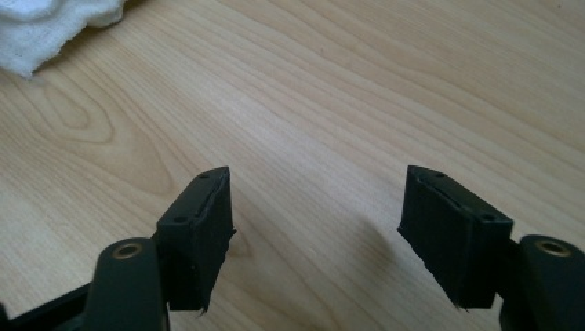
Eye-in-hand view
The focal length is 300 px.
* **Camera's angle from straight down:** 27°
